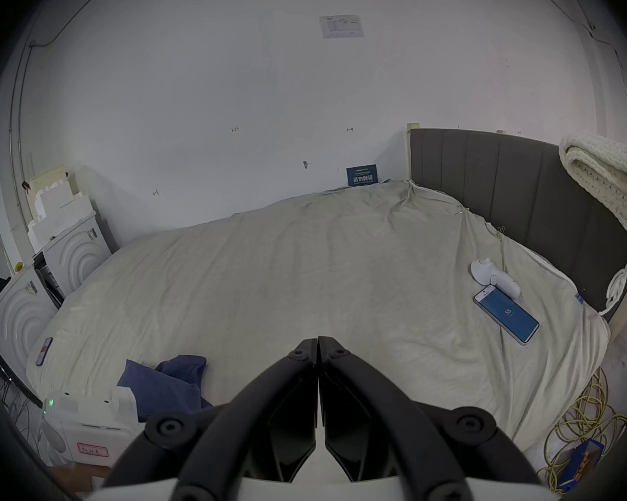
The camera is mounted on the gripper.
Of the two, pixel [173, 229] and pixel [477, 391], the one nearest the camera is pixel [477, 391].
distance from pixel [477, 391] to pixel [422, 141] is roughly 1010 millimeters
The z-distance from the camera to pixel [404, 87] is 892 millimeters.
